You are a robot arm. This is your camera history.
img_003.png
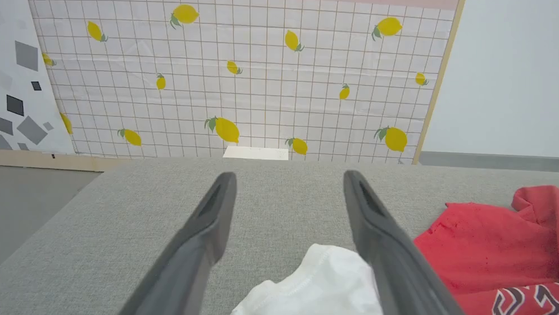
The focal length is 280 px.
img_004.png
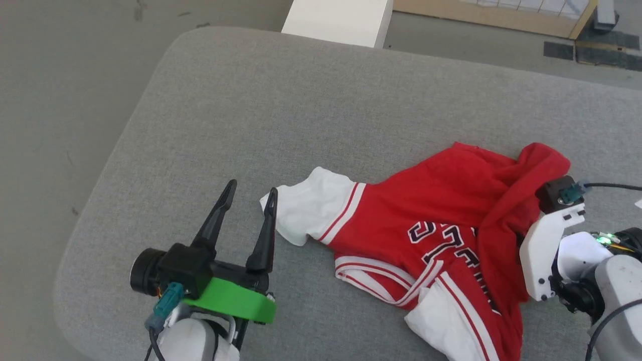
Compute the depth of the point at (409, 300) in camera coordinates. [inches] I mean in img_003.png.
About 2.4 inches
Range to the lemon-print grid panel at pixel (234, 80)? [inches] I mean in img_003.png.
About 32.2 inches
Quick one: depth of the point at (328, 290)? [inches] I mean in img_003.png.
About 8.1 inches
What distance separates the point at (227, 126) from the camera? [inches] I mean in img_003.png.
About 34.9 inches
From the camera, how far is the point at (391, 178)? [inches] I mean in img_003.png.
About 15.5 inches
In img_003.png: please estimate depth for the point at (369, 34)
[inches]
About 29.5 inches
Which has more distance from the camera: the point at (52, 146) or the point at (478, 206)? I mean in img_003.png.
The point at (52, 146)
